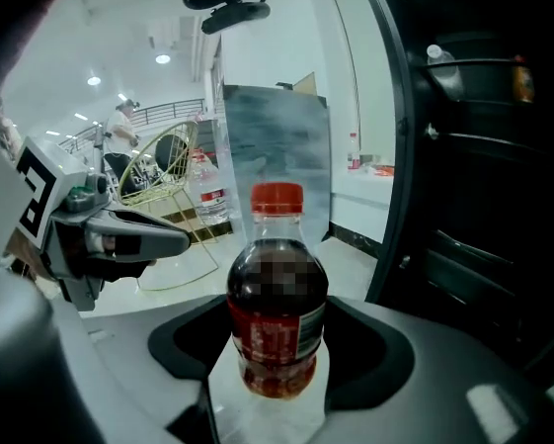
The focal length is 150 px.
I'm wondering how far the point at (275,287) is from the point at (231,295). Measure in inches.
roughly 1.0in
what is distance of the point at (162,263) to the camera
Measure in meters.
roughly 0.872m
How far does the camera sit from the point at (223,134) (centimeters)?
roughly 56.7cm
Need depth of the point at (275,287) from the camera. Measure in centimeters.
roughly 6.4cm
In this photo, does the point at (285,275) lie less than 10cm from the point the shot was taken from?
yes
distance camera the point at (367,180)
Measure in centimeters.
roughly 64.7cm
